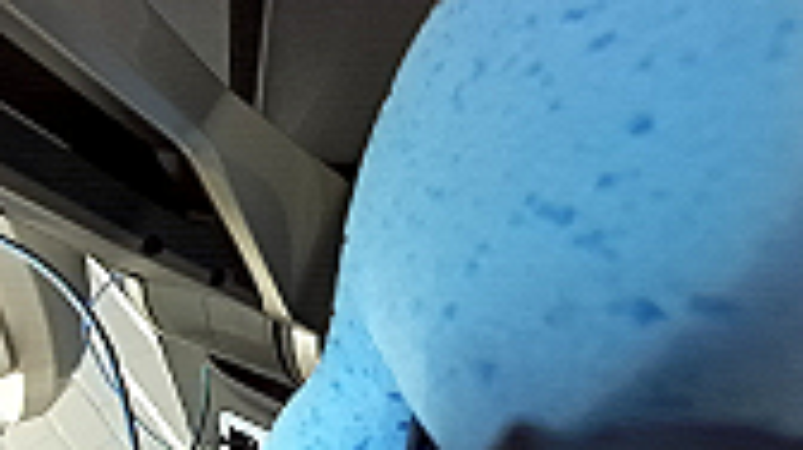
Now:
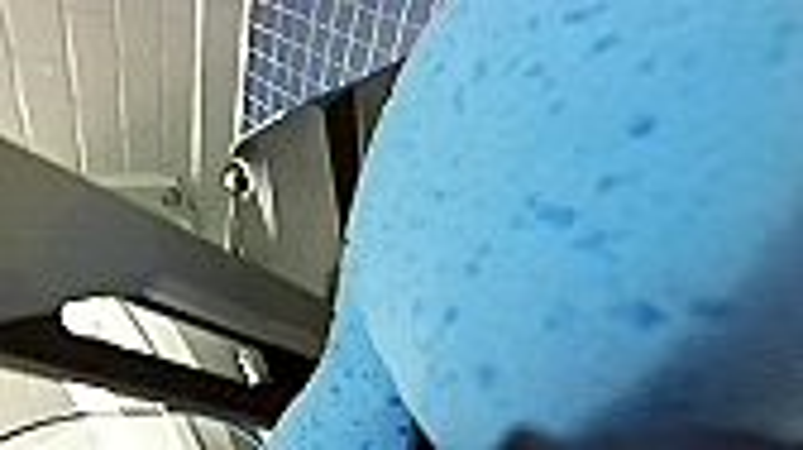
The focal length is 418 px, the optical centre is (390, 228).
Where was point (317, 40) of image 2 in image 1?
out of view
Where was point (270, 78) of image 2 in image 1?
out of view
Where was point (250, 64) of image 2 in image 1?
out of view
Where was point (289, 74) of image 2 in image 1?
out of view
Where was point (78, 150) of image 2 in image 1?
out of view
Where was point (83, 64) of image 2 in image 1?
out of view
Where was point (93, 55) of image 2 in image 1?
out of view
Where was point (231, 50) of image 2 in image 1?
out of view
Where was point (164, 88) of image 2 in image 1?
out of view
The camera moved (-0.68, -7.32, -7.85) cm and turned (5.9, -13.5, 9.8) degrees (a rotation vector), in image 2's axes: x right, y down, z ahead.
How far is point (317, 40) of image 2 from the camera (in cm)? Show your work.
In image 1: out of view, so can't triangulate
Depth by eye: about 81.1 cm
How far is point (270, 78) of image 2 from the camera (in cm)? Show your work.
In image 1: out of view, so can't triangulate
Depth by eye: about 93.7 cm
